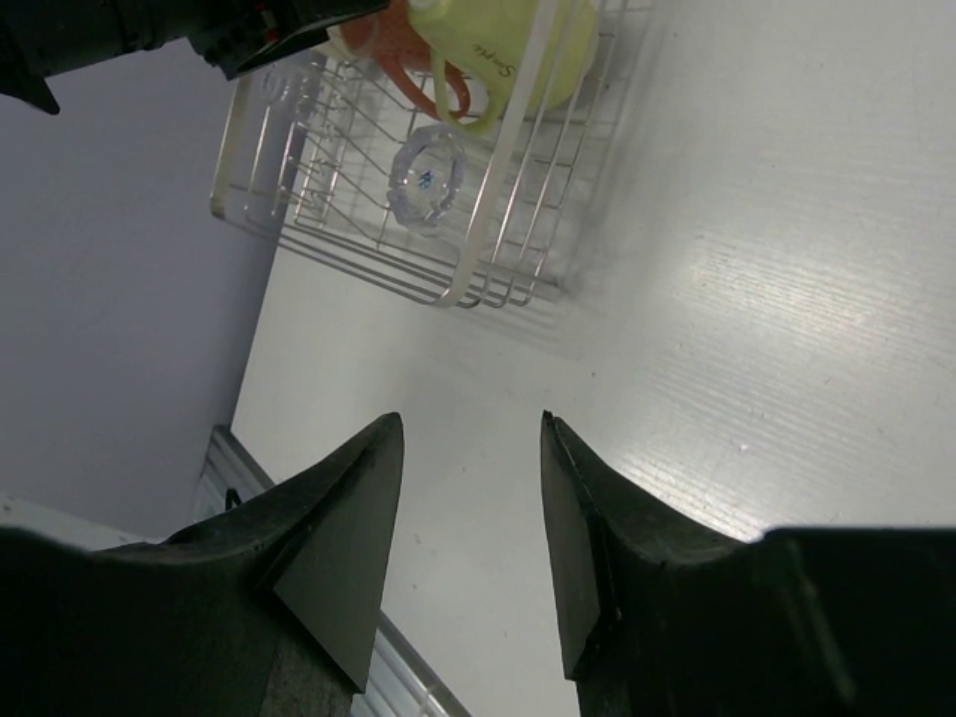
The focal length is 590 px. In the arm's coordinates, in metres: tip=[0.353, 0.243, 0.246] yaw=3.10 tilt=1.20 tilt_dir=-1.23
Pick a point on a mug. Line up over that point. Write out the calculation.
Mug: at (383, 36)
Going straight down, the gripper lands at: (781, 442)
Gap right in the image: about -0.202 m
Gap up in the image: about 0.284 m
Image right, in the arm's axes = (cos(yaw), sin(yaw)) = (cos(3.10), sin(3.10)) = (-0.999, 0.042)
Image up, in the arm's axes = (-sin(yaw), cos(yaw)) = (-0.042, -0.999)
Move = gap right * image right + gap up * image up = -0.202 * (-0.999, 0.042) + 0.284 * (-0.042, -0.999) = (0.190, -0.292) m
Goal = tip + move = (0.353, 0.243) + (0.190, -0.292) = (0.543, -0.049) m
Length of the move = sqrt(0.190^2 + (-0.292)^2) = 0.348 m
Lined up to begin with (within 0.02 m)? 0.348 >= 0.02, so no
